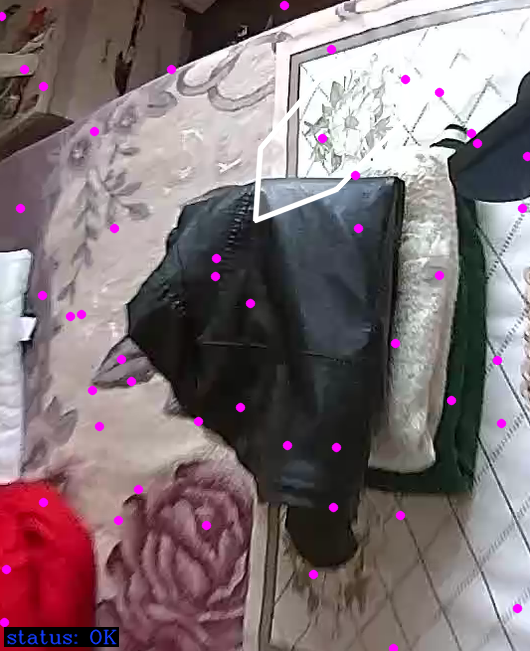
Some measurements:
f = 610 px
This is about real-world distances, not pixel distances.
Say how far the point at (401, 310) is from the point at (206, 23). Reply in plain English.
I get 55.2 in.
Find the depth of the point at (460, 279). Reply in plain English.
It's 21.8 in away.
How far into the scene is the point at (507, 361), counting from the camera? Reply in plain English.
21.5 in from the camera.
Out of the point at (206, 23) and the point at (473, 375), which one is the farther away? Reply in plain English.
The point at (206, 23) is deeper.
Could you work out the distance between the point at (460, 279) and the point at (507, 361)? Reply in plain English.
Around 3.5 in.
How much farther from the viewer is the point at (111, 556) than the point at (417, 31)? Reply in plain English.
By about 9.3 in.
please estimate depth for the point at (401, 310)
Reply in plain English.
The depth is 19.7 in.
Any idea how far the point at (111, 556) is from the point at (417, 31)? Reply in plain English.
About 34.4 in.
